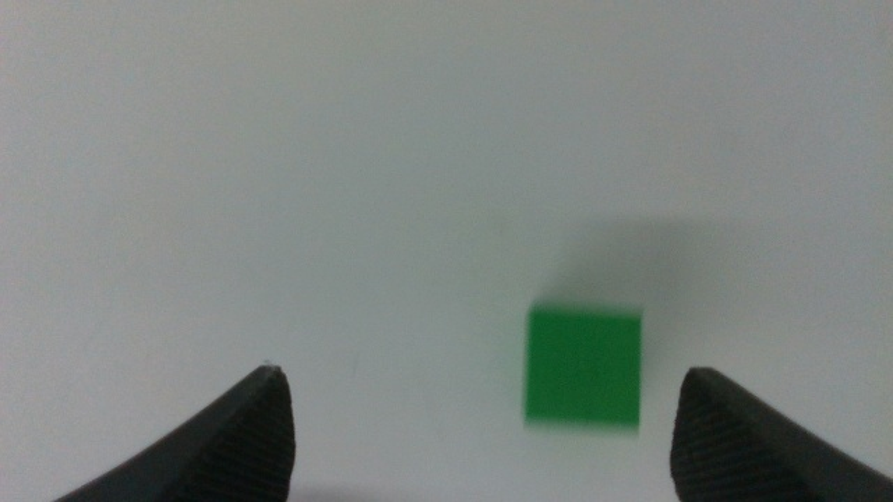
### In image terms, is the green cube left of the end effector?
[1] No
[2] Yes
1

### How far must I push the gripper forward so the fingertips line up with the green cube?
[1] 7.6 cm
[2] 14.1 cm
2

